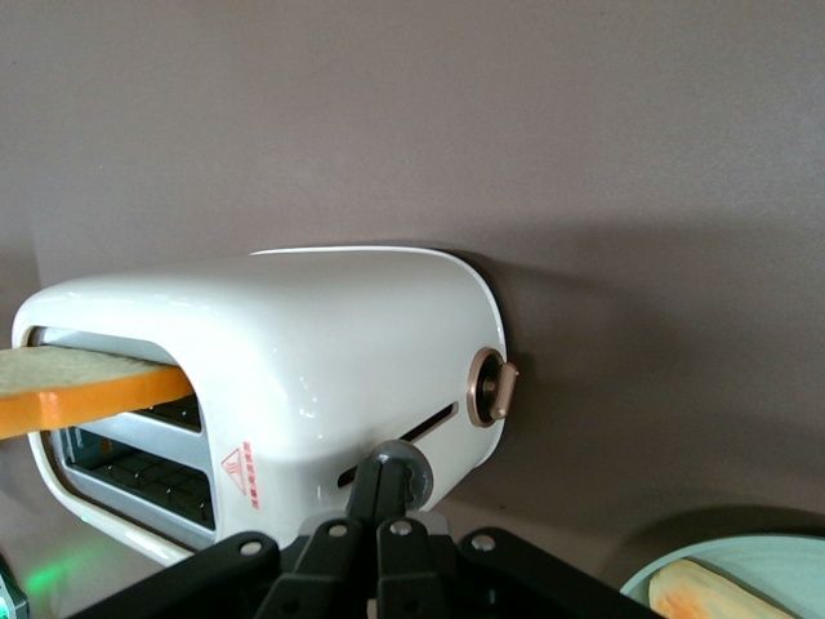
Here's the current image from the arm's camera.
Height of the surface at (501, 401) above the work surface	4.5 cm.
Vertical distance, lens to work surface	25.9 cm.
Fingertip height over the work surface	14.4 cm.
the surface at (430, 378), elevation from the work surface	9.1 cm.
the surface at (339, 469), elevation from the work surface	14.6 cm.
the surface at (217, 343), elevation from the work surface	15.8 cm.
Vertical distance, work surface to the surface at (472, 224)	0.0 cm.
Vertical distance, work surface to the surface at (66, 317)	16.0 cm.
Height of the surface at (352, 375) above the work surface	13.3 cm.
